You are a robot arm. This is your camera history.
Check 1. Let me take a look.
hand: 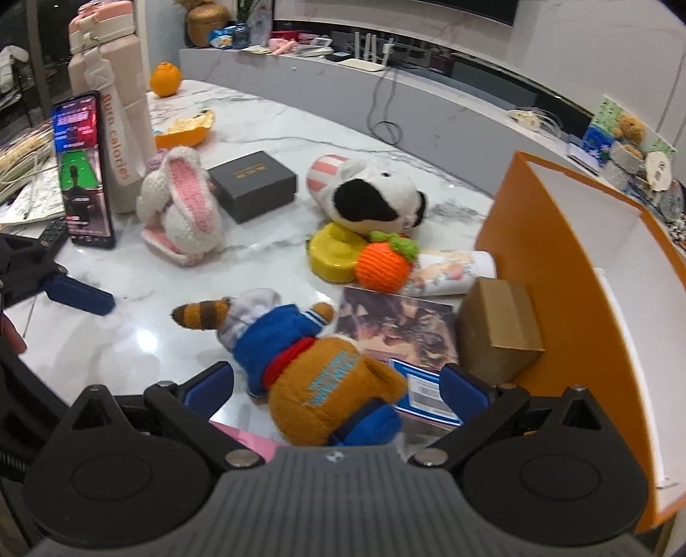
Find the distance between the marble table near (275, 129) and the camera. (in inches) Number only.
18.2
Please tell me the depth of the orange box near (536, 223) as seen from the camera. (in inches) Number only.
7.8
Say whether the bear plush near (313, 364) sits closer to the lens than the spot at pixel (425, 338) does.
yes
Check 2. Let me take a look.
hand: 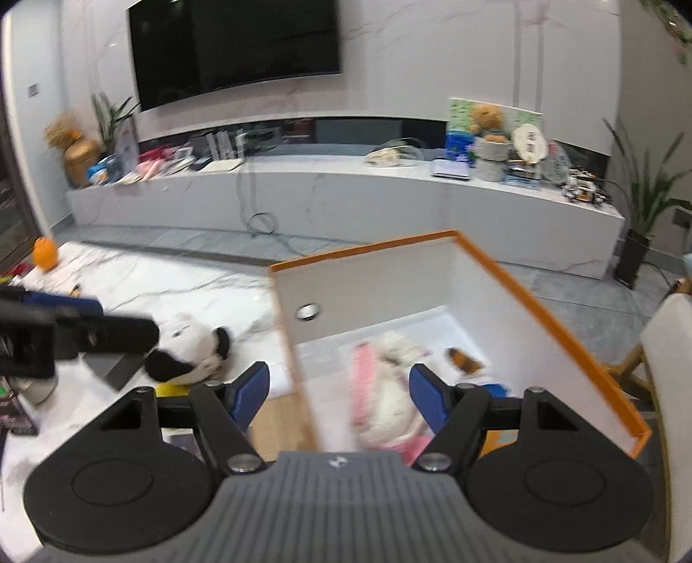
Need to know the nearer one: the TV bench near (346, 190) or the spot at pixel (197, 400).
spot at pixel (197, 400)
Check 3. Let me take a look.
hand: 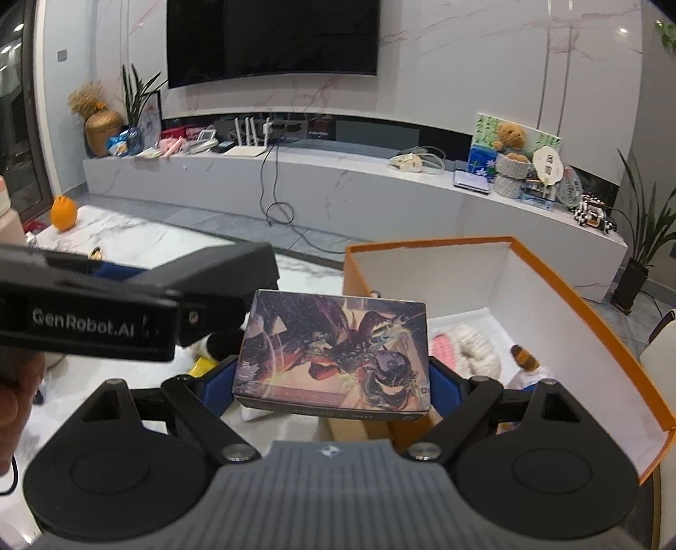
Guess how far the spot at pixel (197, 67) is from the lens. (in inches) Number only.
49.7
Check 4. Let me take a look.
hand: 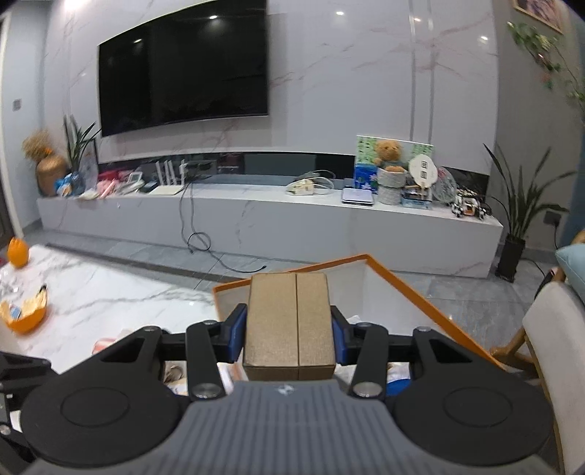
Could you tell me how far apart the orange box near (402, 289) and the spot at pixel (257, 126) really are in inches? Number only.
50.2
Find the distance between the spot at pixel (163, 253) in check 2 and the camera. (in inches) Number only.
56.2
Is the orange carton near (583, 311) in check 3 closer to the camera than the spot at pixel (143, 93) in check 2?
yes
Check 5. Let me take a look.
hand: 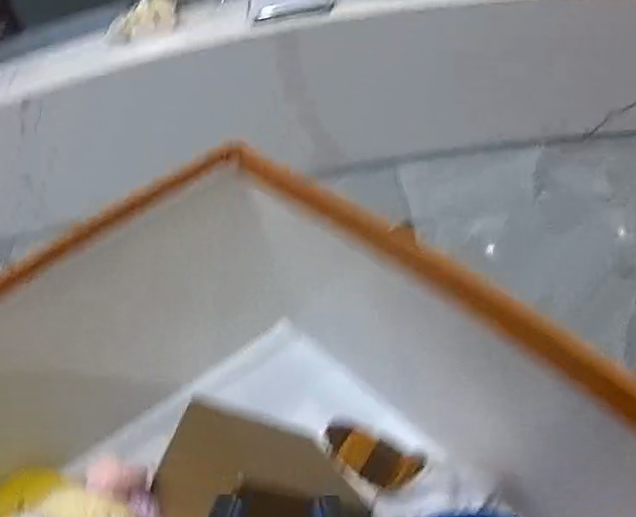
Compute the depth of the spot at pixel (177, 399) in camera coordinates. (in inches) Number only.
12.7
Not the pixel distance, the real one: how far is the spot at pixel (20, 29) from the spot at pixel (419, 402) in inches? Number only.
53.5
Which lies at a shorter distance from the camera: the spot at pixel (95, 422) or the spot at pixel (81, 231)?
spot at pixel (81, 231)
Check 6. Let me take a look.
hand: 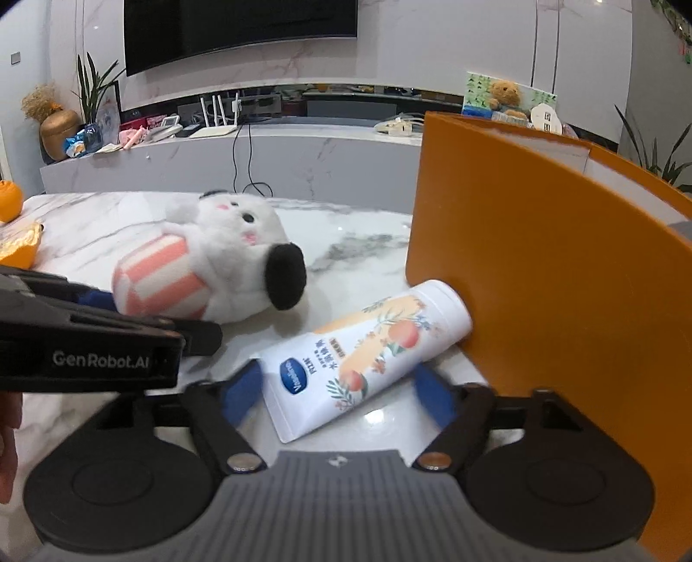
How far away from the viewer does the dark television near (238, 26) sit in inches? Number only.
37.1
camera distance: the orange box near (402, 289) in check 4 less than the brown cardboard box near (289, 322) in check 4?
no
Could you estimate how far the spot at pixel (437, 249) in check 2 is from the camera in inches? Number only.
14.1
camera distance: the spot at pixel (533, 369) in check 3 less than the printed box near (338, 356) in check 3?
no
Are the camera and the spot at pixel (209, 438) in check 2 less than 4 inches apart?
yes
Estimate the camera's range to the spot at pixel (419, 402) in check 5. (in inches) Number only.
10.5
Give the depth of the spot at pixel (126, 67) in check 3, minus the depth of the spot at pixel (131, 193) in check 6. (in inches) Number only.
37.7
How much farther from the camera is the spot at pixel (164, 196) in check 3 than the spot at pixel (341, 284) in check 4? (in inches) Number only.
49.2
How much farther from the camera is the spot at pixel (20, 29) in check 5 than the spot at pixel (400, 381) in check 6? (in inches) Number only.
44.2
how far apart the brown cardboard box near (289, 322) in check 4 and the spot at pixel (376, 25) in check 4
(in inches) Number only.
57.7
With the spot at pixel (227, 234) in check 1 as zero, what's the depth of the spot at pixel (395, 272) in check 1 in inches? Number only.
-2.8
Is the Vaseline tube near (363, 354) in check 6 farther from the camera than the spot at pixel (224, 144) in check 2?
no
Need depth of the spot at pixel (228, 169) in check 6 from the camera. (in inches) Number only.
47.4
